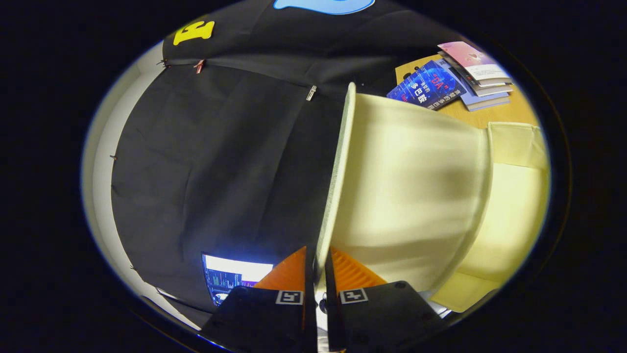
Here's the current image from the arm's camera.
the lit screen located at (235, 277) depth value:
553mm.
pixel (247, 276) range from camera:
575mm.
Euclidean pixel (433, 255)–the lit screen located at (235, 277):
776mm.
